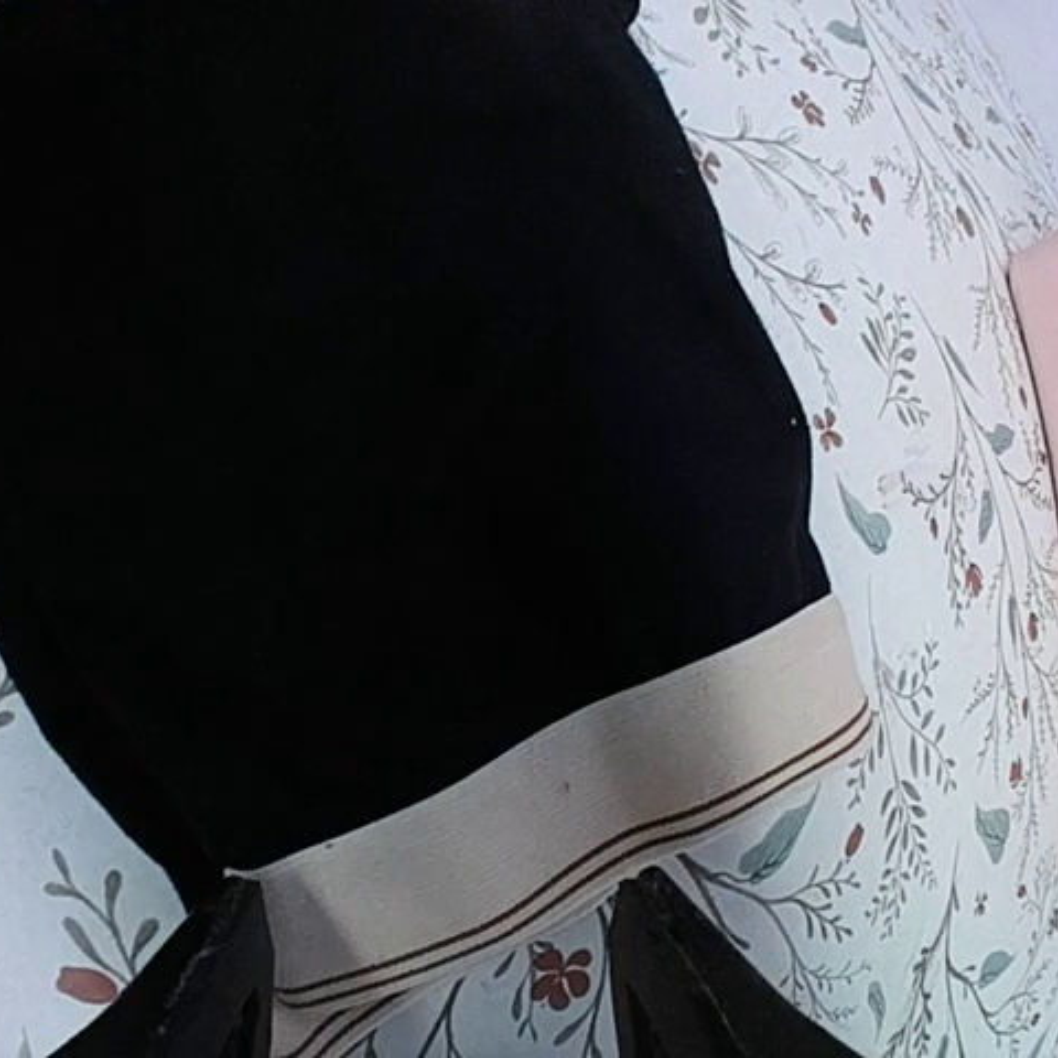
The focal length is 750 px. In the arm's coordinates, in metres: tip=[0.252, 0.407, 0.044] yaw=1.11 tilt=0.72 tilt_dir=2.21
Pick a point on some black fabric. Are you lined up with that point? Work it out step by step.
Black fabric: at (362, 419)
Going straight down, the gripper lands at: (387, 866)
Gap right in the image: about -0.003 m
Gap up in the image: about 0.076 m
Image right, in the arm's axes = (cos(yaw), sin(yaw)) = (cos(1.11), sin(1.11)) = (0.445, 0.896)
Image up, in the arm's axes = (-sin(yaw), cos(yaw)) = (-0.896, 0.445)
Move = gap right * image right + gap up * image up = -0.003 * (0.445, 0.896) + 0.076 * (-0.896, 0.445) = (-0.069, 0.031) m
Goal = tip + move = (0.252, 0.407) + (-0.069, 0.031) = (0.183, 0.438) m
Length of the move = sqrt((-0.069)^2 + 0.031^2) = 0.076 m
Lined up (within 0.02 m)? 0.076 >= 0.02, so no
